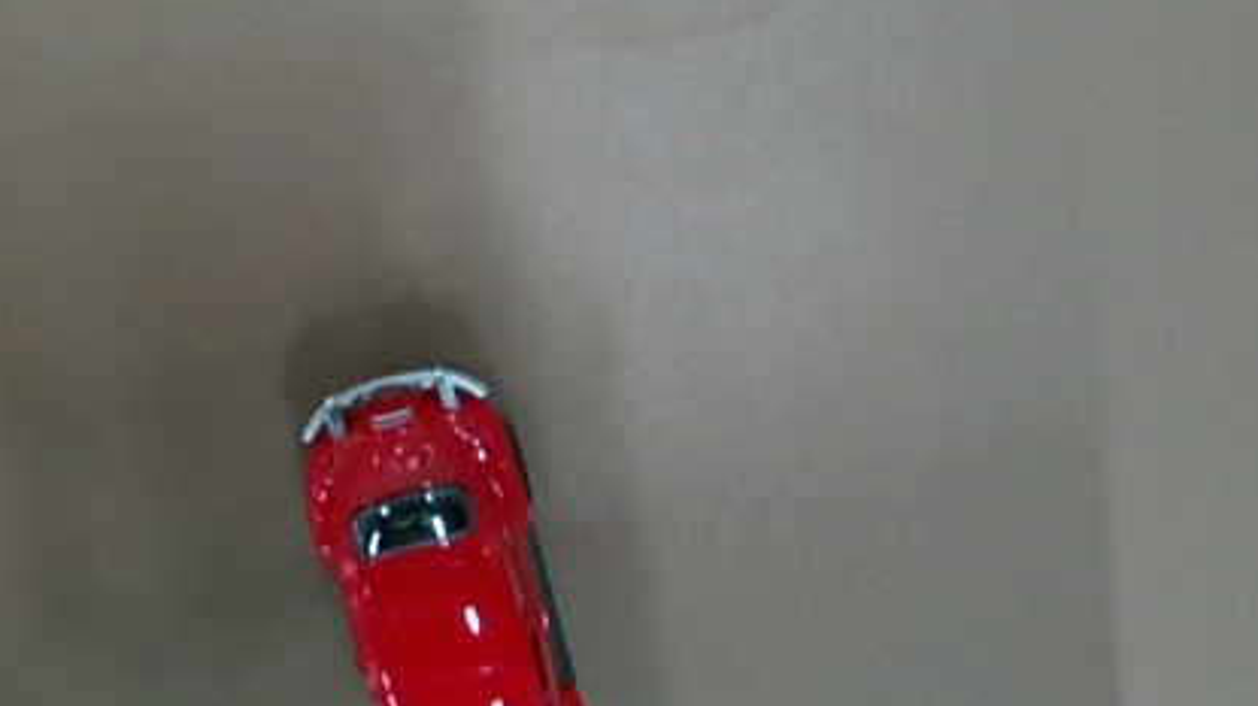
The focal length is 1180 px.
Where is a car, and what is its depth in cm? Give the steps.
Pixel: (413, 471)
Edges: (356, 642), (550, 594)
Span in the image = √((550 − 356)² + (642 − 594)²) = 200 px
Physical span ≈ 4.2 cm
Depth = focal length × physical span / span in the image = 1180 × 4.2 / 200 = 24.8 cm
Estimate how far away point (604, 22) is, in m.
0.24
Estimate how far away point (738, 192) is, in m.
0.25
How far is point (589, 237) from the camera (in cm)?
25.3
